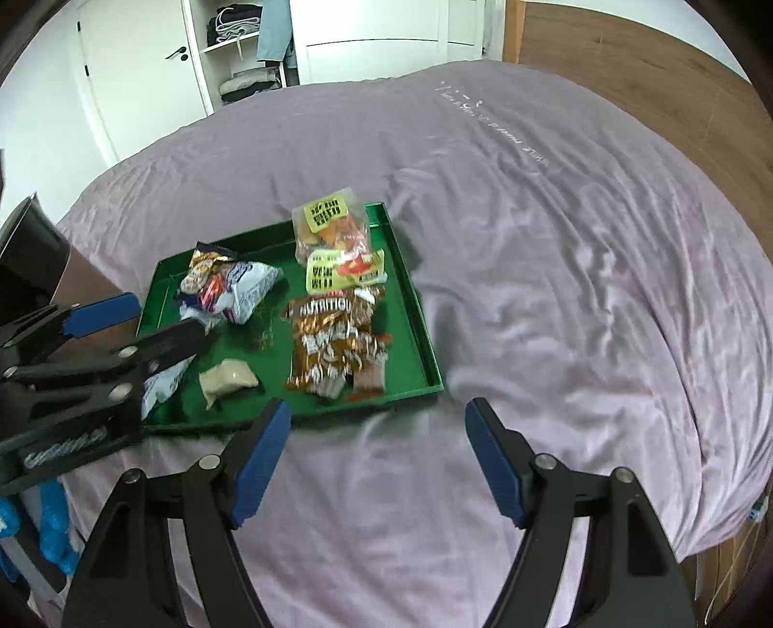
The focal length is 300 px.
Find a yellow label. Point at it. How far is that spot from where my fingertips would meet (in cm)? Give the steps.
Where the fingertips would meet: pixel (381, 404), depth ≈ 12.9 cm
Yellow label: pixel (331, 208), depth ≈ 25.0 cm
Forward = object depth − fingertip depth = 25.0 − 12.9 = 12.1 cm
Right of the fingertips ≈ -4.4 cm
Down from the fingertips ≈ -13.8 cm
Total distance = √(forward² + right² + down²) = √(12.1² + (-4.4)² + (-13.8)²) = 18.9 cm
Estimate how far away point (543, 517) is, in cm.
5.0
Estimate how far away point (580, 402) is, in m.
0.197
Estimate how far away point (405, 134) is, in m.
0.454
